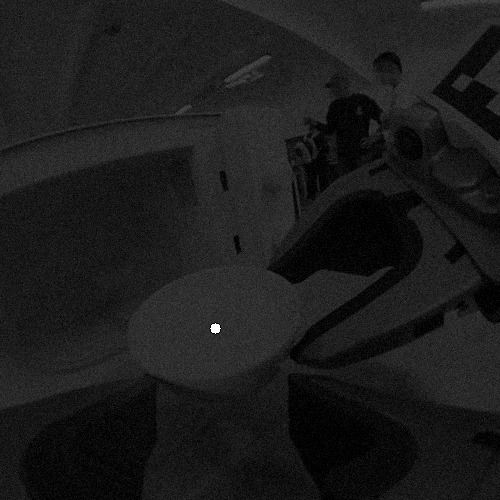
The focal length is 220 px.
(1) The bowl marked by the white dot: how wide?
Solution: Approximately 3.4 inches.
